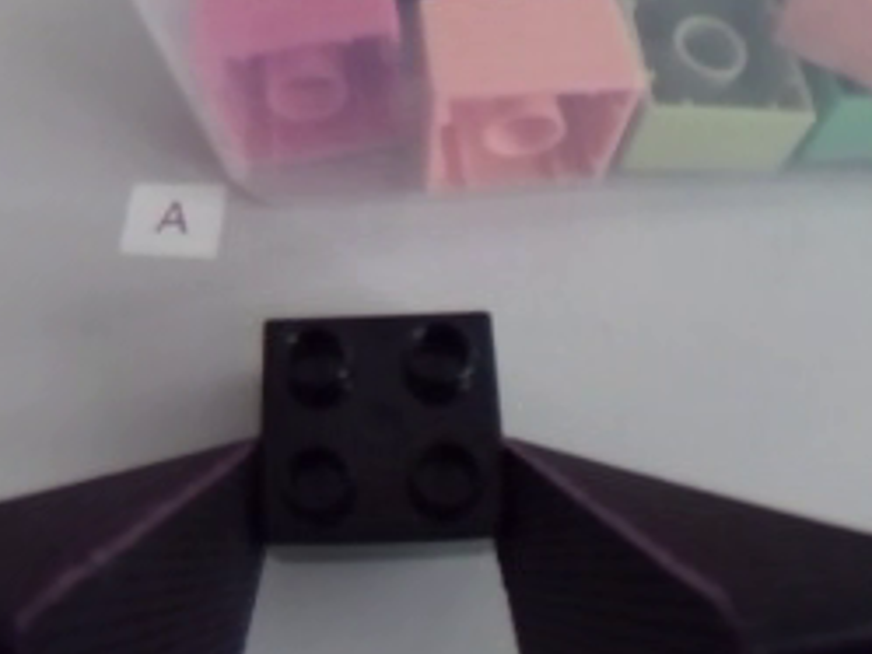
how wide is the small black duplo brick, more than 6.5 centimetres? no
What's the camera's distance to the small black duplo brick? 10.0 centimetres
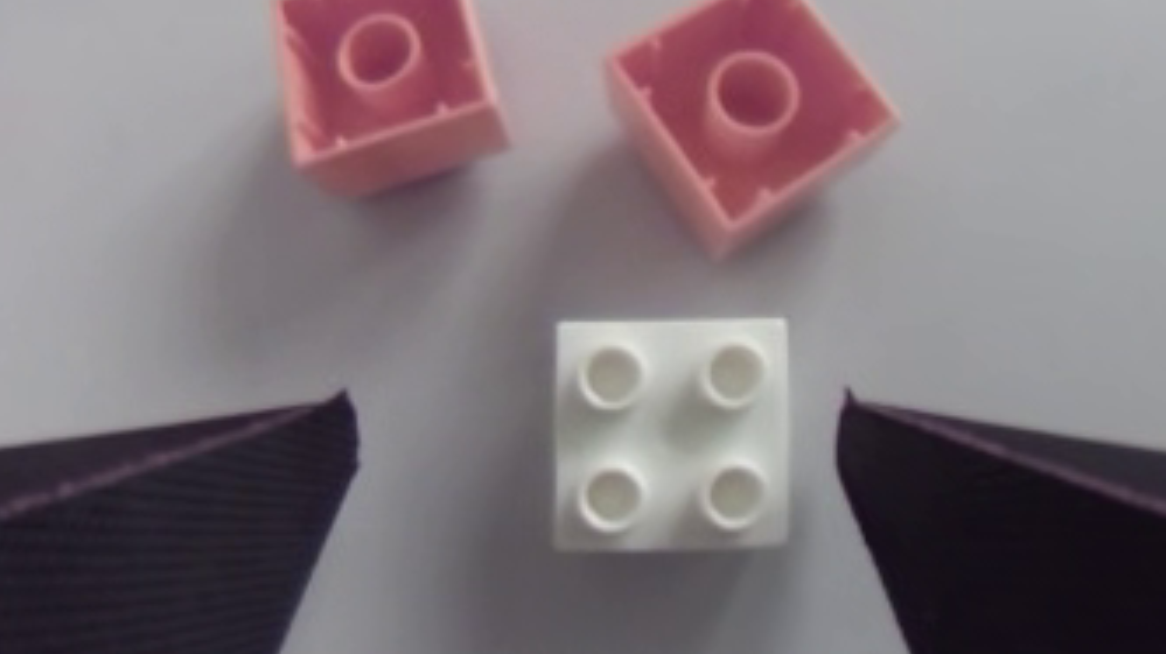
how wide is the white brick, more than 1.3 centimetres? yes
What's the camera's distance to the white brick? 10.1 centimetres
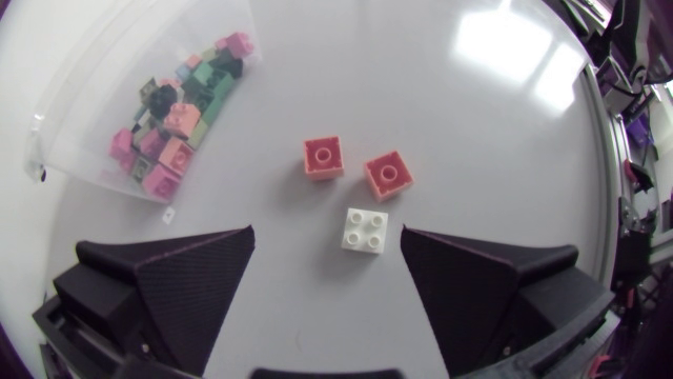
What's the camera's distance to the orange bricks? 20.7 centimetres
